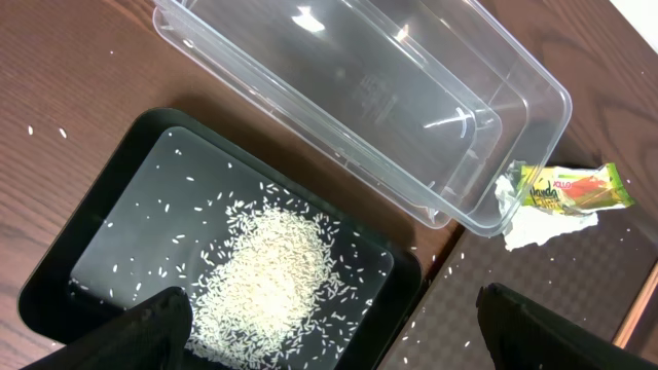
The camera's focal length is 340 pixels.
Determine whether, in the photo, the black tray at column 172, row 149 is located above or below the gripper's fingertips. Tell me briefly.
In the photo, the black tray at column 172, row 149 is above the gripper's fingertips.

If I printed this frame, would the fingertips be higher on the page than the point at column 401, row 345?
Yes.

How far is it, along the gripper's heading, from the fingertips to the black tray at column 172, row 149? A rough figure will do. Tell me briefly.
Estimated 0.19 metres.

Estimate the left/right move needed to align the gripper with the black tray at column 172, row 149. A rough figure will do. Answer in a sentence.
That's 0.13 metres left.

